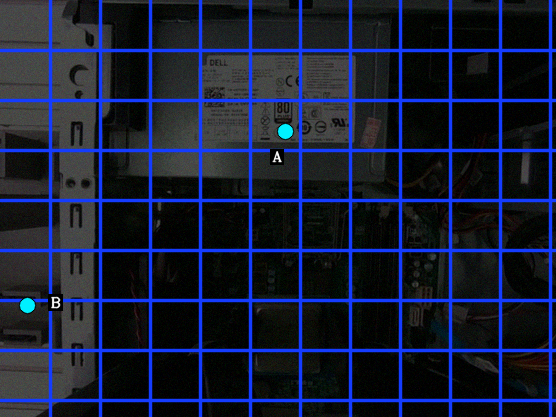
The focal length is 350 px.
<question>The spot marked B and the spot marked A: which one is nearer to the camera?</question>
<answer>spot marked A</answer>
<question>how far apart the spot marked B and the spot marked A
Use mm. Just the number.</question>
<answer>297</answer>
